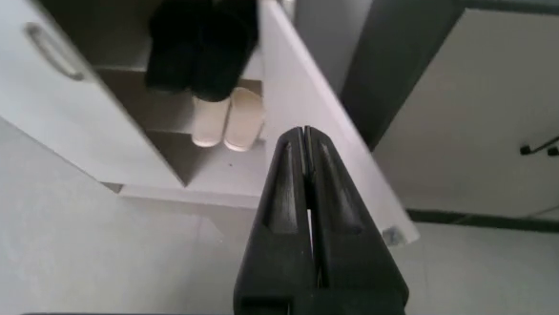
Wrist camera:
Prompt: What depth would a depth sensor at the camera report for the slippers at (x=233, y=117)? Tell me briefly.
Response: The distance between the lens and the slippers at (x=233, y=117) is 31.0 inches.

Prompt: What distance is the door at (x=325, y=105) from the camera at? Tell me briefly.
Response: In camera coordinates, the door at (x=325, y=105) has a depth of 10.6 inches.

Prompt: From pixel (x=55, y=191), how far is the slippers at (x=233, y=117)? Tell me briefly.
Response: The distance separating pixel (x=55, y=191) and the slippers at (x=233, y=117) is roughly 32.5 inches.

